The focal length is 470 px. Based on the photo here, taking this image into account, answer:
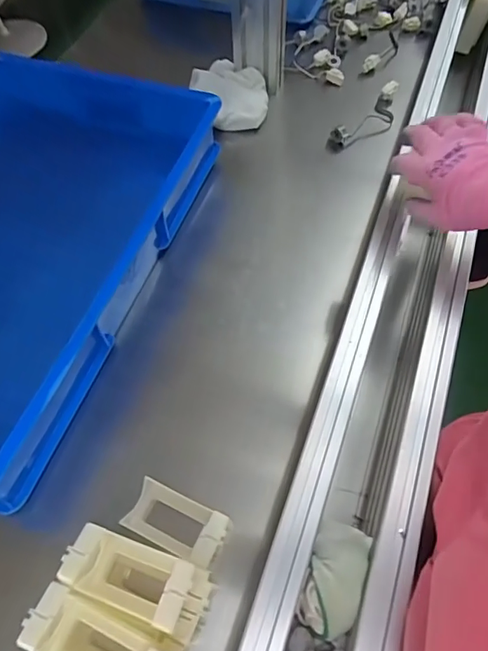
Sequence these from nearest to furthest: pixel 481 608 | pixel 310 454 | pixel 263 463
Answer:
pixel 481 608 < pixel 310 454 < pixel 263 463

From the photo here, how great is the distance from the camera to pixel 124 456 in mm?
681

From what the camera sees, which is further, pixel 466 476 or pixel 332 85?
pixel 332 85

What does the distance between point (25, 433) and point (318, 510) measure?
1.059ft

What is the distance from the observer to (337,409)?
42.6 cm

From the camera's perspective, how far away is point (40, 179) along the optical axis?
746 millimetres

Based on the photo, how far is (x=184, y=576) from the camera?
36.9 centimetres

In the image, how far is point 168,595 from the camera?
36.2 cm

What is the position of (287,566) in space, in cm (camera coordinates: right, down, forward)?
(3.4, 19.1, 36.9)

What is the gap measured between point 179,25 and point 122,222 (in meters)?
0.583

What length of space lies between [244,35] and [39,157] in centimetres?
39.2

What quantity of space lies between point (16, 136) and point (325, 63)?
0.555 m

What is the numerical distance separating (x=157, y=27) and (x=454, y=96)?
2.235 feet

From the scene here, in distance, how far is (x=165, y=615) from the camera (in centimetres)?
35.4

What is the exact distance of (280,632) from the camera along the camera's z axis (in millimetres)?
342

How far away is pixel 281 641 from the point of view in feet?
1.107

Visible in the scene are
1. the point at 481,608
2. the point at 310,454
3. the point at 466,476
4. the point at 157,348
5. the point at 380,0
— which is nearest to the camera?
the point at 481,608

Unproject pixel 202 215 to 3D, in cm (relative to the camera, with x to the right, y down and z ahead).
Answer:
(-6.5, -17.1, 72.8)

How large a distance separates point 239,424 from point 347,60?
2.235 ft

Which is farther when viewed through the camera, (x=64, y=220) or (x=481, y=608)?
(x=64, y=220)

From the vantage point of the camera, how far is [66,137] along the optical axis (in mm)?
748

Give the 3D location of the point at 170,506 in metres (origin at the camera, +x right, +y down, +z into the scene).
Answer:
(-0.076, 0.188, 0.487)

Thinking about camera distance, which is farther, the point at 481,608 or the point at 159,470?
the point at 159,470
